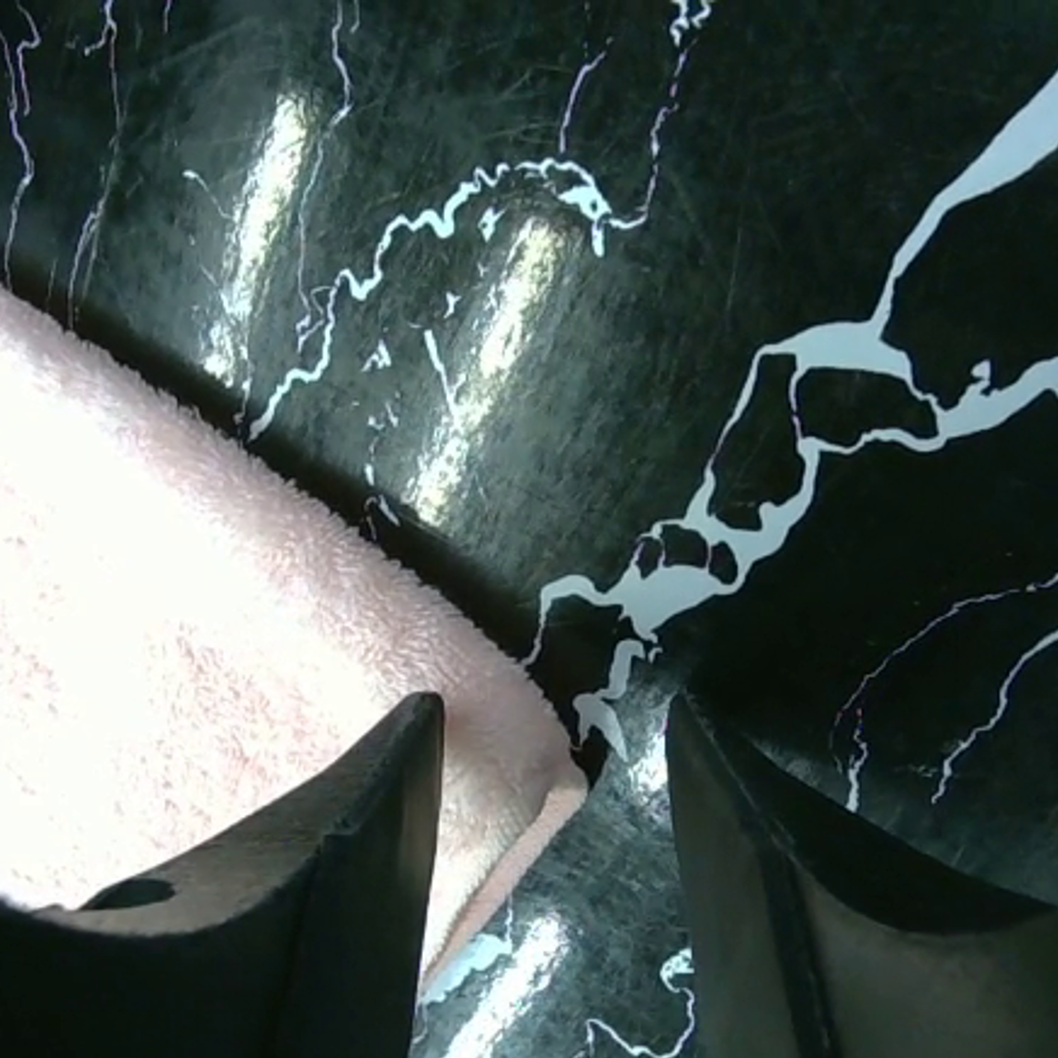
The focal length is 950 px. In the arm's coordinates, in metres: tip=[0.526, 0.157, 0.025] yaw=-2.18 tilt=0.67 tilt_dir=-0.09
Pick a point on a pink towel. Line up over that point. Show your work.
Pink towel: pixel (76, 636)
Where the gripper would land: (582, 684)
Offset right in the picture ≈ -0.110 m
Offset up in the picture ≈ -0.003 m
Picture right, in the arm's axes = (cos(yaw), sin(yaw)) = (cos(-2.18), sin(-2.18)) = (-0.572, -0.820)
Picture up, in the arm's axes = (-sin(yaw), cos(yaw)) = (0.820, -0.572)
Move = offset right × picture right + offset up × picture up = -0.110 × (-0.572, -0.820) + (-0.003) × (0.820, -0.572) = (0.060, 0.092) m
New position = tip + move = (0.526, 0.157) + (0.060, 0.092) = (0.586, 0.249) m
Length of the move = √(0.060² + 0.092²) = 0.110 m
Lined up before the move (within 0.02 m)? 0.110 ≥ 0.02, so no
